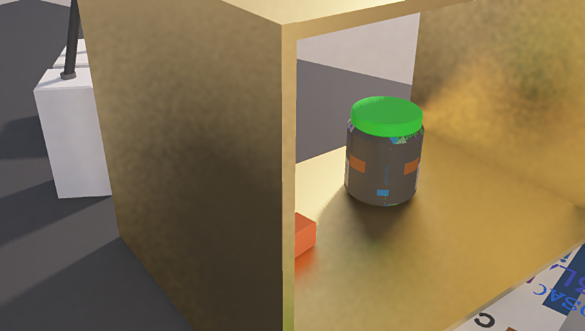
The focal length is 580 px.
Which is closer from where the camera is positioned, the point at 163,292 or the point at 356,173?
the point at 163,292

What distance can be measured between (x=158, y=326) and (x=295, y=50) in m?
0.325

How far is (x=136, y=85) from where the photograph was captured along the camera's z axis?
43.1 centimetres

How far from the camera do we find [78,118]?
2.049 feet

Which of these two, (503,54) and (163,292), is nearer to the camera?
(163,292)

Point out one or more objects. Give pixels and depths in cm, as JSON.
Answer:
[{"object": "jar", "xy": [383, 150], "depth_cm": 60.3}]

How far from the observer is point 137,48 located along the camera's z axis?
406 mm

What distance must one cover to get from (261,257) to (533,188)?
0.451 m

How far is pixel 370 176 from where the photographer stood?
0.623 metres

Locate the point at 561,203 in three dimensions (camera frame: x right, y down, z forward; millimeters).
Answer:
(302, 42, 652)

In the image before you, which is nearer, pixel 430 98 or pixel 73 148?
pixel 73 148

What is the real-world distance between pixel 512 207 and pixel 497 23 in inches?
8.27

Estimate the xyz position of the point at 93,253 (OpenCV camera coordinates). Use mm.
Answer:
(-201, 89, 586)

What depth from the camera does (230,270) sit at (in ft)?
1.275

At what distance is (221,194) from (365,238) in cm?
26.5

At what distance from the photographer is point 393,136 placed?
0.598 m

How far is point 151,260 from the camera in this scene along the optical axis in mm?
538

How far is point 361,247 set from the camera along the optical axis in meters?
0.580
